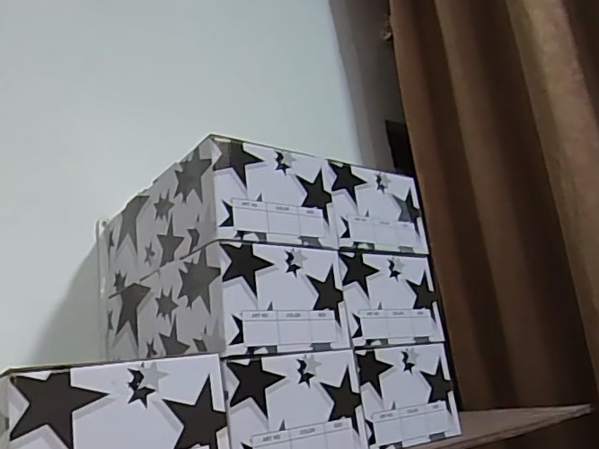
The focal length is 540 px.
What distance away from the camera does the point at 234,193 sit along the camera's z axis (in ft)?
1.642

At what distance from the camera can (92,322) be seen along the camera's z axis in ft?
2.166

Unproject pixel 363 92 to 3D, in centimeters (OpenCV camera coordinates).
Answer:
(13.7, -28.4, 116.6)

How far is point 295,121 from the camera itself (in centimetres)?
107.3

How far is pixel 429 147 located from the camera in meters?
0.971

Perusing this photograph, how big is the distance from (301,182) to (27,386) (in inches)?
12.64

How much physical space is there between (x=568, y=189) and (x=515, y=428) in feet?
1.109

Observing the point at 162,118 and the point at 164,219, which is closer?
the point at 164,219

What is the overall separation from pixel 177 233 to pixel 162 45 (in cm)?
59.6

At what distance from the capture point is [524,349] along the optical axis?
840 mm

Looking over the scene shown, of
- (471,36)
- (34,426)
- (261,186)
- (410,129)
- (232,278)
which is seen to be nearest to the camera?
(34,426)

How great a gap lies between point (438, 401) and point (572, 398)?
0.935 ft

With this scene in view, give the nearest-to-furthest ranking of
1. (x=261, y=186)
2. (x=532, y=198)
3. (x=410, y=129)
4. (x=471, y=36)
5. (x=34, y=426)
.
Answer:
(x=34, y=426), (x=261, y=186), (x=532, y=198), (x=471, y=36), (x=410, y=129)

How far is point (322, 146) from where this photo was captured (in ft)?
3.512

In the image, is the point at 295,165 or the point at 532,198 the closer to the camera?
the point at 295,165

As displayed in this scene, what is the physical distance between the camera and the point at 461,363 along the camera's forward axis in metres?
0.901

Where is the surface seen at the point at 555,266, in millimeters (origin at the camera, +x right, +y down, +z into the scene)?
(362, 59, 777)

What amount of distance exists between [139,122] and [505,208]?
2.189 feet

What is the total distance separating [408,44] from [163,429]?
84.4cm

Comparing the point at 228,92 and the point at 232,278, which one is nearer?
the point at 232,278

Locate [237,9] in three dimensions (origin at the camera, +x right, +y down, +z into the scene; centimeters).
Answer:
(-11.9, -41.3, 102.9)

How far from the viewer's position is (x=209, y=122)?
1.055 m

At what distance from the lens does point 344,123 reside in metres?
1.077
